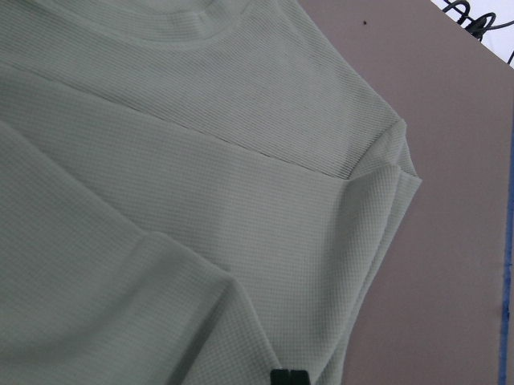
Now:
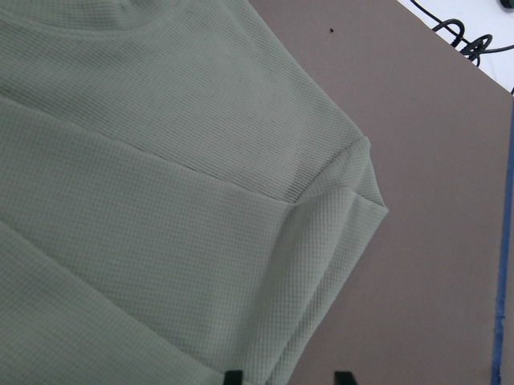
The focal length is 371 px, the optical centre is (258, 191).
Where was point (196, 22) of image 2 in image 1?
[258, 26]
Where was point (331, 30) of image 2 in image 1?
[364, 23]
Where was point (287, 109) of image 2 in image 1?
[335, 98]
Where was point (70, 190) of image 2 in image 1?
[182, 180]
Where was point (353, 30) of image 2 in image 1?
[383, 20]
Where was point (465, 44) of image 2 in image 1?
[469, 21]
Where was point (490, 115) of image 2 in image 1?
[498, 90]
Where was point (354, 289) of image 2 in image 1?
[397, 248]
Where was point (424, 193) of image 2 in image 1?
[447, 164]
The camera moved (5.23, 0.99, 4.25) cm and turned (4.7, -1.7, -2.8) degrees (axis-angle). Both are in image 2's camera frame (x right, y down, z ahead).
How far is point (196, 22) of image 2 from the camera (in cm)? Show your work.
Same point in image 1: (258, 26)
Lens distortion: small
Without the rotation = (258, 26) rotated by (-4.7, 1.7, 2.8) degrees = (276, 62)
Shift in x = 276 - 196 = 80 px
Pixels from centre = 276 - 258 = 18 px
Depth = (focal length * move right - pixels from centre * move ahead) / shift = (371 * 5.23 - 18 * 4.25) / 80 = (1940.33 - 76.5) / 80 = 1863.83 / 80 = 23.3 cm
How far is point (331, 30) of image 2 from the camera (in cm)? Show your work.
Same point in image 1: (364, 23)
Lens distortion: small
Without the rotation = (364, 23) rotated by (-4.7, 1.7, 2.8) degrees = (380, 63)
Shift in x = 380 - 331 = 49 px
Pixels from centre = 380 - 258 = 122 px
Depth = (focal length * move right - pixels from centre * move ahead) / shift = (371 * 5.23 - 122 * 4.25) / 49 = (1940.33 - 518.5) / 49 = 1421.83 / 49 = 29.0 cm
